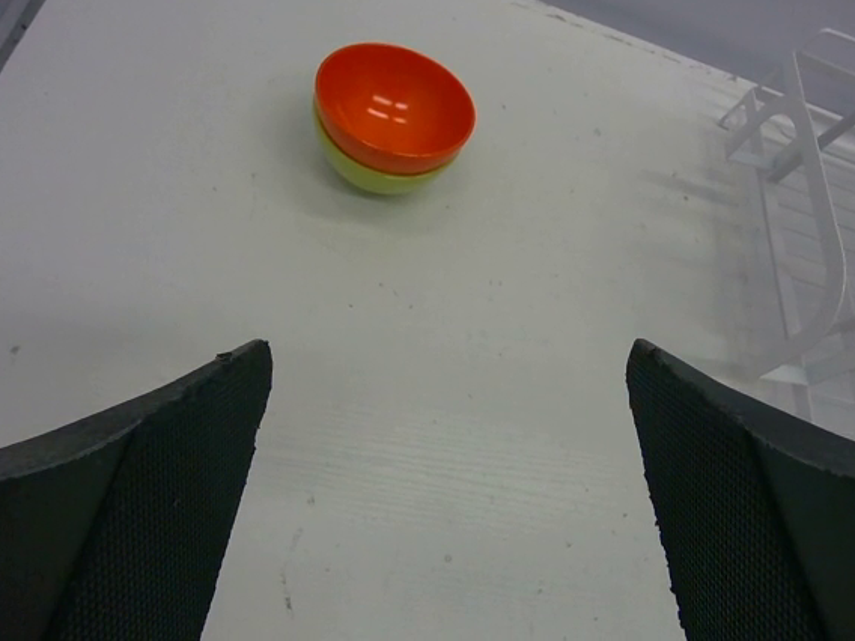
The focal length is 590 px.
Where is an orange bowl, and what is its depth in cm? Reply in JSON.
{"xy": [393, 107], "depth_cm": 44.4}
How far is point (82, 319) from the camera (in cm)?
35.3
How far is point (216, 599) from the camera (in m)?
0.318
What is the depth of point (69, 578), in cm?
7.5
